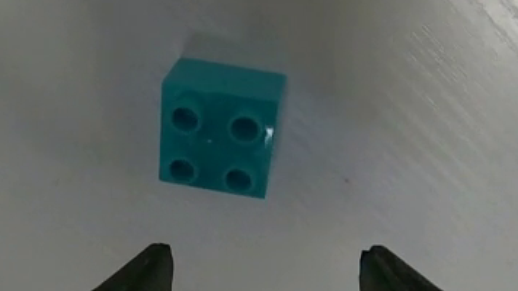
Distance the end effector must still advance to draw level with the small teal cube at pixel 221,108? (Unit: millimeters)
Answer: Something like 30mm.
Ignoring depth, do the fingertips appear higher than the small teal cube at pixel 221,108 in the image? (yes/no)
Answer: No.
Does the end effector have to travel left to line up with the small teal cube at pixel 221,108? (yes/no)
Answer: yes
